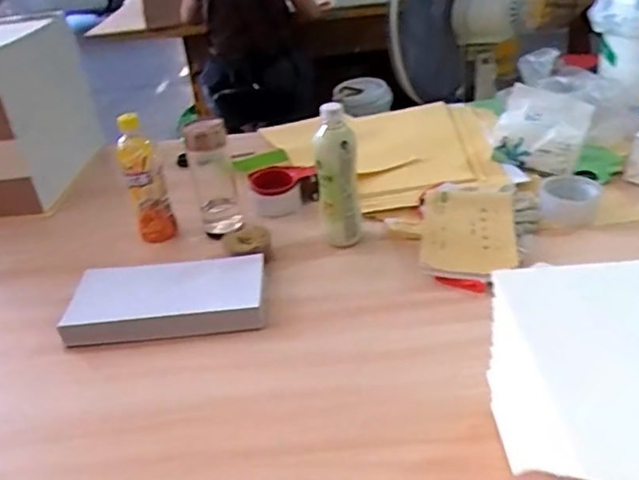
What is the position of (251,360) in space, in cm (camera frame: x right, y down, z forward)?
(-8.3, 14.6, 67.6)

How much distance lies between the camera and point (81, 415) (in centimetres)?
61.8

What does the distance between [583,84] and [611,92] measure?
5.2 centimetres

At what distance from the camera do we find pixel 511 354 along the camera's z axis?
20.19 inches

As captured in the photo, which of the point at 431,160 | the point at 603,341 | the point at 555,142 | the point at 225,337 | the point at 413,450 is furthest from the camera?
the point at 431,160

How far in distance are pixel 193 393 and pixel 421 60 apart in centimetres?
115.1

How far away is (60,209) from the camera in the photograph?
106.1cm

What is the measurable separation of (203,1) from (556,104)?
146.8cm

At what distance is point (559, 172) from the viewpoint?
943 mm

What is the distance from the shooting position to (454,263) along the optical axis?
0.771 metres

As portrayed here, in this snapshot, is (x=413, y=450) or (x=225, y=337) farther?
(x=225, y=337)

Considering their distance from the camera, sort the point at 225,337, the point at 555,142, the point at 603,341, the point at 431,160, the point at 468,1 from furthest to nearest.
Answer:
the point at 468,1
the point at 431,160
the point at 555,142
the point at 225,337
the point at 603,341

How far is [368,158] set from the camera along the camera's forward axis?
1059mm

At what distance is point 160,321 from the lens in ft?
2.401

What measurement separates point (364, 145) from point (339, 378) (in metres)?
0.569

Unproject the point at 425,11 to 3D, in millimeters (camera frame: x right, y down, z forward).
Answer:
(276, -593, 1453)

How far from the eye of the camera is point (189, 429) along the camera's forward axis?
60.1 centimetres

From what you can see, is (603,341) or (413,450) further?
(413,450)

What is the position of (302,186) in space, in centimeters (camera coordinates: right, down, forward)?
(-3.0, -9.3, 98.1)

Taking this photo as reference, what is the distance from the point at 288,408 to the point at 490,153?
2.141 ft

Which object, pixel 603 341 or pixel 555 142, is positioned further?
pixel 555 142

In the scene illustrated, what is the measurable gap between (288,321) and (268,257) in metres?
0.137

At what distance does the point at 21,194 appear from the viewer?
108.6 cm
